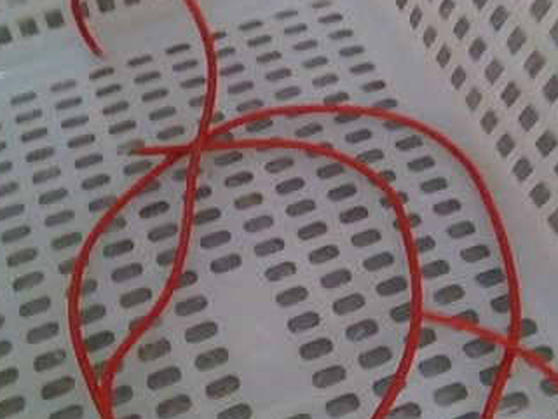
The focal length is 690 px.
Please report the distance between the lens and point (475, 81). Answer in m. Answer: Around 0.242 m.
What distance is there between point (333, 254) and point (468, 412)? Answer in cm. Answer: Close to 6.4 cm.
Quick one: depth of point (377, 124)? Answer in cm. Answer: 25.6 cm from the camera.
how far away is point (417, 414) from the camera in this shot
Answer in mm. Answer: Point (417, 414) sits about 207 mm away.
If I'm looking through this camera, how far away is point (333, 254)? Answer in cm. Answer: 23.1 cm, roughly.
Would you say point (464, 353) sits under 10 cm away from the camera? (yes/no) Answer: no
